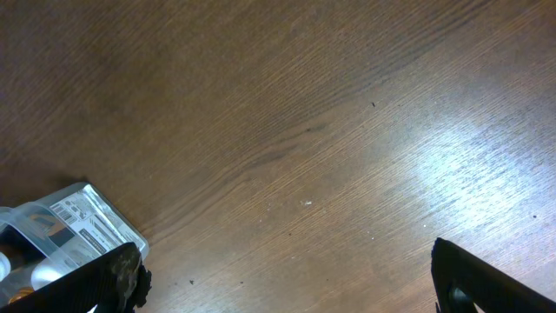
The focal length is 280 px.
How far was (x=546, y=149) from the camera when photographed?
0.938 feet

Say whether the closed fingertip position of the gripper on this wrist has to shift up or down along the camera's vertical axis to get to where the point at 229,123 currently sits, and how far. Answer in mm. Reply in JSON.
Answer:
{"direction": "up", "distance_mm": 67}

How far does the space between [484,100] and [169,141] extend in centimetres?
32.0

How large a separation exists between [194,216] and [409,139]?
0.812ft

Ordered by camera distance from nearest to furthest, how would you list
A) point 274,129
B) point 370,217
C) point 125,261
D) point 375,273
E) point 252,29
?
point 125,261
point 252,29
point 274,129
point 370,217
point 375,273

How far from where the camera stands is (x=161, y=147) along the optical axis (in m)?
0.299

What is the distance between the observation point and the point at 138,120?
29.2 centimetres

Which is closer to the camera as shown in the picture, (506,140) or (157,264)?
(506,140)

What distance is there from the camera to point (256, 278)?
0.341 m

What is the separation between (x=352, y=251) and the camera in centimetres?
32.6

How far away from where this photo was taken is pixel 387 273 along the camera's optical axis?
1.092 ft

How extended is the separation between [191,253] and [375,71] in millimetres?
285

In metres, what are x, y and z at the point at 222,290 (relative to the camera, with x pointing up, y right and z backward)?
(-0.167, -0.065, -0.347)

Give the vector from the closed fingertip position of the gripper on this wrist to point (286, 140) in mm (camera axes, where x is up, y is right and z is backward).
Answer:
(50, 11, -198)

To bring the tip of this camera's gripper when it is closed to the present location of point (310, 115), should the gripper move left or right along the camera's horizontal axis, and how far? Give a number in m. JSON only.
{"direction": "right", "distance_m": 0.036}

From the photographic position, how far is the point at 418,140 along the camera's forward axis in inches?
11.33

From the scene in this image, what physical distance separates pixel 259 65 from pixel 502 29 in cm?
22.7

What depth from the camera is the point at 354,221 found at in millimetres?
315

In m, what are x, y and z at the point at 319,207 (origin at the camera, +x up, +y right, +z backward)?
(-0.057, 0.048, -0.312)

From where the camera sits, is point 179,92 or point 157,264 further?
point 157,264

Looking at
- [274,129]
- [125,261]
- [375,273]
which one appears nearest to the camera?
[125,261]

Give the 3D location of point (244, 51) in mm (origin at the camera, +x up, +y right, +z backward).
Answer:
(99, -30, -270)

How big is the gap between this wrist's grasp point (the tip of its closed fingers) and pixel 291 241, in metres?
0.240

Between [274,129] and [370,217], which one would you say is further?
[370,217]

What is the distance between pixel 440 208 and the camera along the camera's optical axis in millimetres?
307

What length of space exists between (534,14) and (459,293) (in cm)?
30.3

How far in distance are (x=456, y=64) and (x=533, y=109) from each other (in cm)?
9.2
